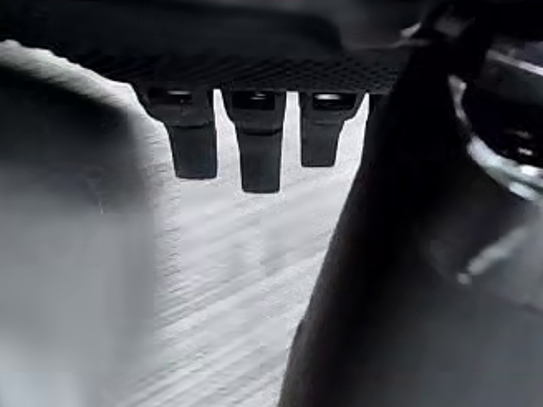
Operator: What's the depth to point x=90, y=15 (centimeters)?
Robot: 6.3 centimeters.
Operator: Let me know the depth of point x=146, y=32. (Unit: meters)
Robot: 0.068 meters.
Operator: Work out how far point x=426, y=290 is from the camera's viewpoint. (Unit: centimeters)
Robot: 5.8 centimeters.
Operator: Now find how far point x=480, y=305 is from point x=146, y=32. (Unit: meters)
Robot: 0.054 meters.
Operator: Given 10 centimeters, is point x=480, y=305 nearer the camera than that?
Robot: Yes.
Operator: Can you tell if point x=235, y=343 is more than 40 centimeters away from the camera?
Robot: Yes.
